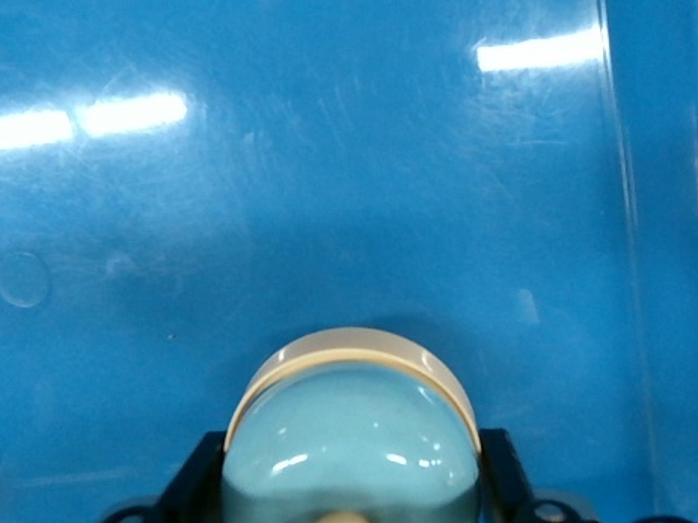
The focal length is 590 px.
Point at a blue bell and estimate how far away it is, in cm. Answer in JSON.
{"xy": [353, 457], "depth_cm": 11.5}
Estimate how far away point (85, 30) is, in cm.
15.8
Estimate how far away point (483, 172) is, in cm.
15.8
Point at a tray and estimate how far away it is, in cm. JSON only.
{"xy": [361, 73], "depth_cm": 15.5}
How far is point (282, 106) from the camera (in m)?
0.16
